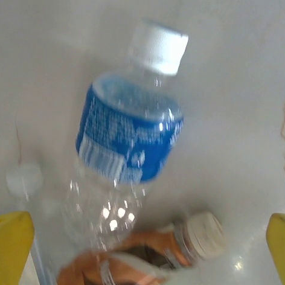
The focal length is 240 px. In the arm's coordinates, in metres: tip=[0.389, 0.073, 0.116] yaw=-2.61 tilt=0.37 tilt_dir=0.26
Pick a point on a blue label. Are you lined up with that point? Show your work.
Blue label: at (130, 140)
Spot straight below the gripper: (196, 140)
Offset right in the picture ≈ -0.025 m
Offset up in the picture ≈ 0.019 m
Picture right, in the arm's axes = (cos(yaw), sin(yaw)) = (cos(-2.61), sin(-2.61)) = (-0.862, -0.507)
Picture up, in the arm's axes = (-sin(yaw), cos(yaw)) = (0.507, -0.862)
Move = offset right · picture right + offset up · picture up = -0.025 · (-0.862, -0.507) + 0.019 · (0.507, -0.862) = (0.031, -0.004) m
Target = tip + move = (0.389, 0.073) + (0.031, -0.004) = (0.420, 0.069) m
Distance to move = √(0.031² + (-0.004)²) = 0.031 m
Lined up (within 0.02 m)? 0.031 ≥ 0.02, so no
